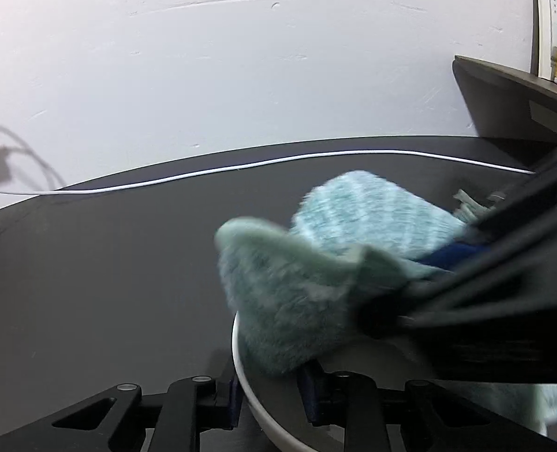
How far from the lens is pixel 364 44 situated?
390 mm

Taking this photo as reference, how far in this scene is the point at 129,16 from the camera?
0.325m

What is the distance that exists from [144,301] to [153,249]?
0.206ft

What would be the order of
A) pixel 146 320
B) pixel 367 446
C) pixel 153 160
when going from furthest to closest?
pixel 153 160 → pixel 146 320 → pixel 367 446

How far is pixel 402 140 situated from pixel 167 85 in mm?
316

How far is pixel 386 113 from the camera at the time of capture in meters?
0.449

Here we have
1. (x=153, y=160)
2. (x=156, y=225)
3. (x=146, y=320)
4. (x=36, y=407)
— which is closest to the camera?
(x=36, y=407)

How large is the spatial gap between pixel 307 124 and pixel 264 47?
0.116 m

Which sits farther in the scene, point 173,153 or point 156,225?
point 173,153

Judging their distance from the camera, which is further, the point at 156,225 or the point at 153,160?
the point at 153,160

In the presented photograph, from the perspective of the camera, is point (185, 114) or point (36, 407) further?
point (185, 114)

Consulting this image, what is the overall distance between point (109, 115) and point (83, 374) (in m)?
0.325

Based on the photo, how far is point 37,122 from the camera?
36.4 centimetres

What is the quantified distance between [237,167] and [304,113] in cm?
11.8

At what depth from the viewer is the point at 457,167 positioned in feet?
1.286

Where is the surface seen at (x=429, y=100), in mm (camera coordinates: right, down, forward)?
(213, -184, 444)

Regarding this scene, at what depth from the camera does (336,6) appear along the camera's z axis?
1.174ft

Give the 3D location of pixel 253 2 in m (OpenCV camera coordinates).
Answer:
(-0.027, -0.262, 0.345)

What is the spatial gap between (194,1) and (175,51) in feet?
0.214

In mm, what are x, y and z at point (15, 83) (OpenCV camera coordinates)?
(-330, -199, 326)

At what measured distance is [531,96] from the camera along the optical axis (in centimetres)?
27.9

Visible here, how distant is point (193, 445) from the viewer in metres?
0.062

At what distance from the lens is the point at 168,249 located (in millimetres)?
279
